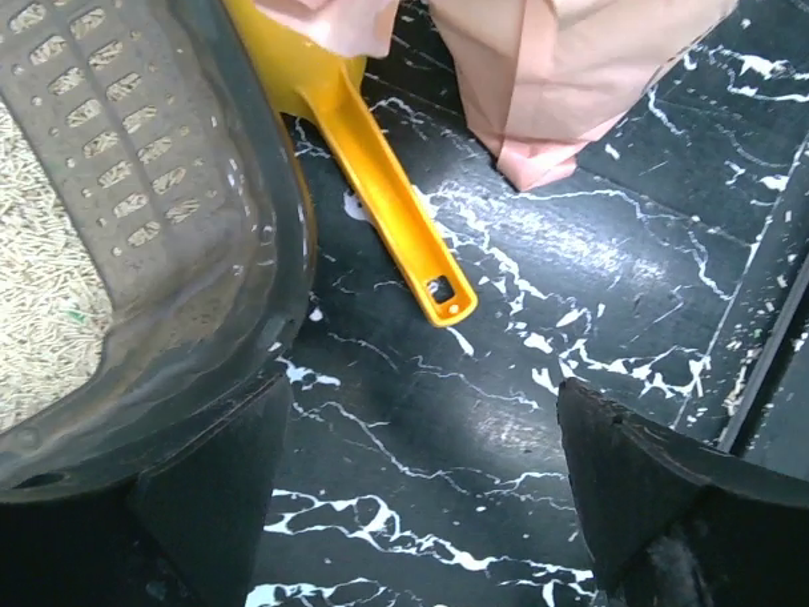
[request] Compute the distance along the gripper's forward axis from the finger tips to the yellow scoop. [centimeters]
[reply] 12.9
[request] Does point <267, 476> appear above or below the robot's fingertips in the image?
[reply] below
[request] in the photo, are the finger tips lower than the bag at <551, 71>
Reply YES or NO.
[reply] YES
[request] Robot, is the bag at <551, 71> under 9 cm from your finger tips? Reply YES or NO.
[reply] NO
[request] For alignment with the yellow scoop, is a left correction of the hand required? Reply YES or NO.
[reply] YES
